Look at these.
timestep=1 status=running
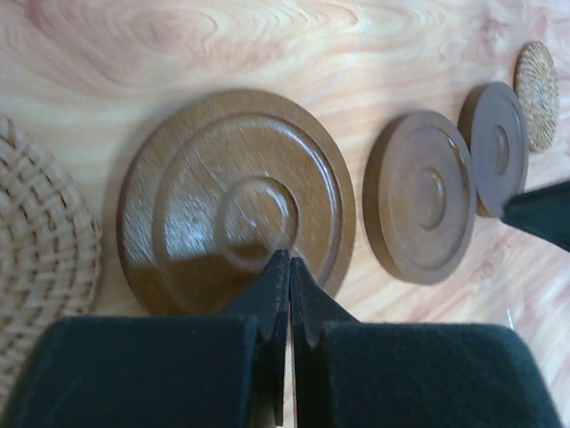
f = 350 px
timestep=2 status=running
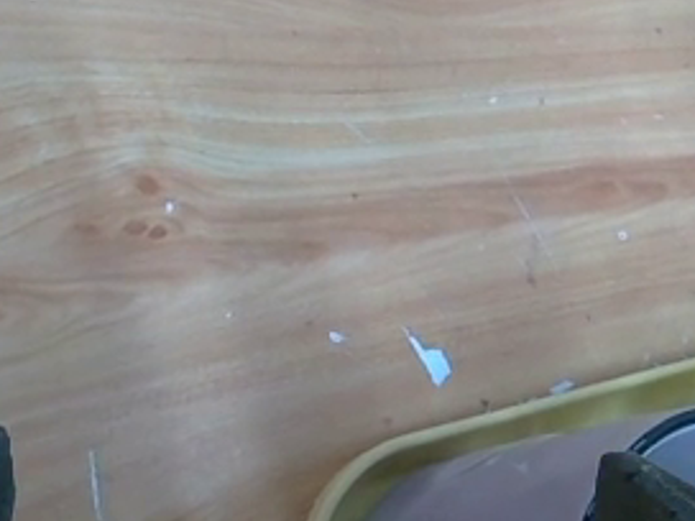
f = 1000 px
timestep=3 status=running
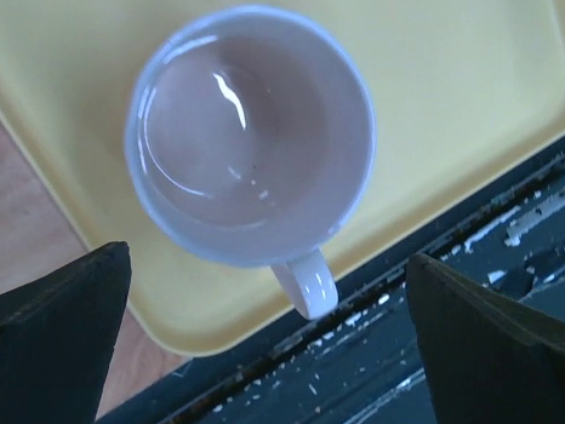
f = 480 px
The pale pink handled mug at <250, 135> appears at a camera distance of 244mm.
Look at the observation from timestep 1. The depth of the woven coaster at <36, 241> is 103mm.
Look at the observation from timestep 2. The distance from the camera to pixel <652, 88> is 323mm.
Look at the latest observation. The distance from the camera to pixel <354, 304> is 298mm.
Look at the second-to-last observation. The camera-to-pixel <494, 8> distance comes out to 298mm.
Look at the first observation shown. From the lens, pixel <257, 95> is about 142mm away.
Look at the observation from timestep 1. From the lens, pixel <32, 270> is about 103mm away.
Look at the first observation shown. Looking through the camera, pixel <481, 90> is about 261mm away.
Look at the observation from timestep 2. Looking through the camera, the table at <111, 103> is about 232mm away.
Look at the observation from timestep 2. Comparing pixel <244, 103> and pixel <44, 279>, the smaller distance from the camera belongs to pixel <44, 279>.
